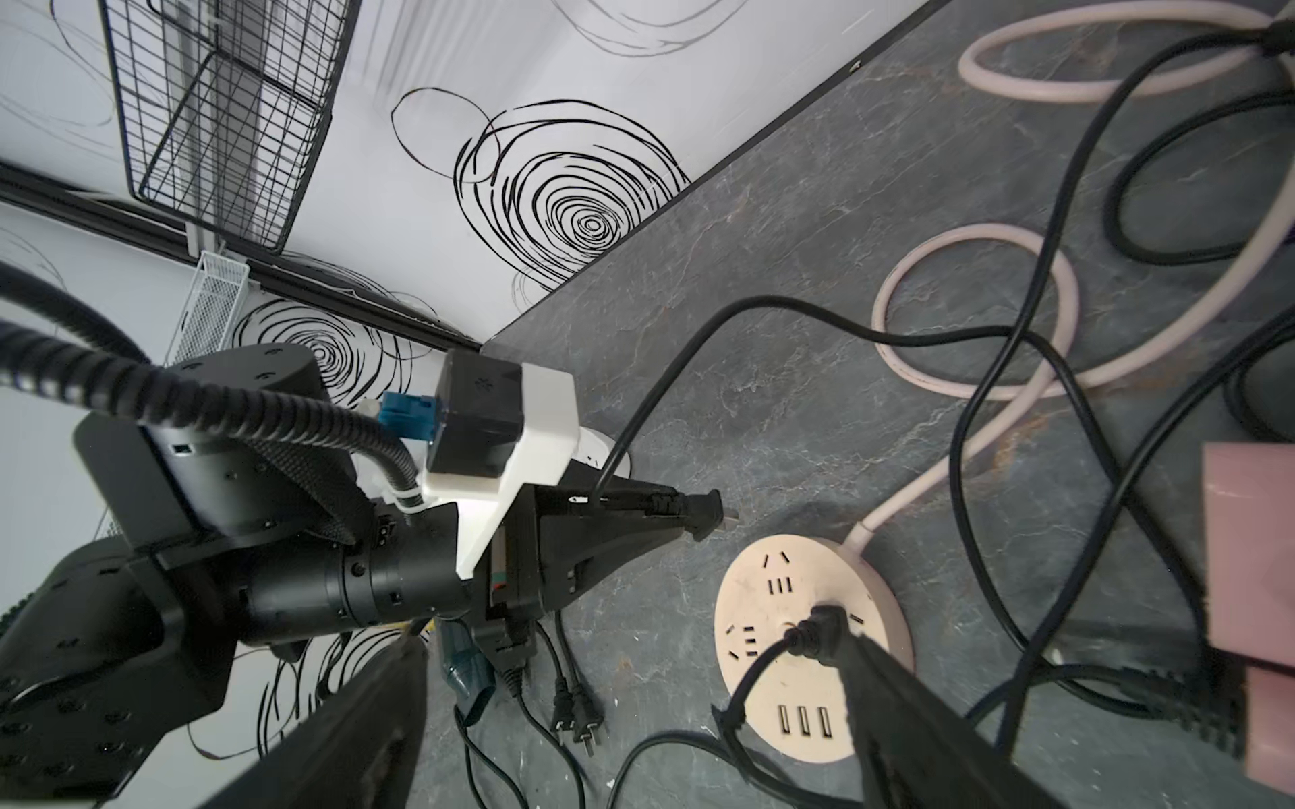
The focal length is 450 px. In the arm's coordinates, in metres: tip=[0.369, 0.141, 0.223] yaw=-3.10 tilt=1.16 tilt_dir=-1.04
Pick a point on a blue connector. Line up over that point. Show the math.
Blue connector: at (407, 416)
Going straight down, the gripper lands at: (953, 658)
Gap right in the picture ≈ -0.068 m
Gap up in the picture ≈ 0.064 m
Picture right, in the arm's axes = (cos(yaw), sin(yaw)) = (cos(-3.10), sin(-3.10)) = (-0.999, -0.042)
Picture up, in the arm's axes = (-sin(yaw), cos(yaw)) = (0.042, -0.999)
Move = gap right * picture right + gap up * picture up = -0.068 * (-0.999, -0.042) + 0.064 * (0.042, -0.999) = (0.071, -0.061) m
Goal = tip + move = (0.369, 0.141) + (0.071, -0.061) = (0.440, 0.080) m
Distance to move = sqrt(0.071^2 + (-0.061)^2) = 0.094 m
Already lined up (within 0.02 m)? 0.094 >= 0.02, so no
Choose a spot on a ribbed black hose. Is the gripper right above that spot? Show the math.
Ribbed black hose: at (285, 411)
Going straight down, the gripper lands at: (953, 658)
Gap right in the picture ≈ -0.056 m
Gap up in the picture ≈ 0.051 m
Picture right, in the arm's axes = (cos(yaw), sin(yaw)) = (cos(-3.10), sin(-3.10)) = (-0.999, -0.042)
Picture up, in the arm's axes = (-sin(yaw), cos(yaw)) = (0.042, -0.999)
Move = gap right * picture right + gap up * picture up = -0.056 * (-0.999, -0.042) + 0.051 * (0.042, -0.999) = (0.058, -0.049) m
Goal = tip + move = (0.369, 0.141) + (0.058, -0.049) = (0.427, 0.092) m
Distance to move = sqrt(0.058^2 + (-0.049)^2) = 0.076 m
Lined up (within 0.02 m)? 0.076 >= 0.02, so no
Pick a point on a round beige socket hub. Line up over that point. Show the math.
Round beige socket hub: at (789, 574)
Going straight down, the gripper lands at: (953, 658)
Gap right in the picture ≈ -0.066 m
Gap up in the picture ≈ 0.040 m
Picture right, in the arm's axes = (cos(yaw), sin(yaw)) = (cos(-3.10), sin(-3.10)) = (-0.999, -0.042)
Picture up, in the arm's axes = (-sin(yaw), cos(yaw)) = (0.042, -0.999)
Move = gap right * picture right + gap up * picture up = -0.066 * (-0.999, -0.042) + 0.040 * (0.042, -0.999) = (0.068, -0.037) m
Goal = tip + move = (0.369, 0.141) + (0.068, -0.037) = (0.437, 0.104) m
Distance to move = sqrt(0.068^2 + (-0.037)^2) = 0.077 m
Already lined up (within 0.02 m)? 0.077 >= 0.02, so no
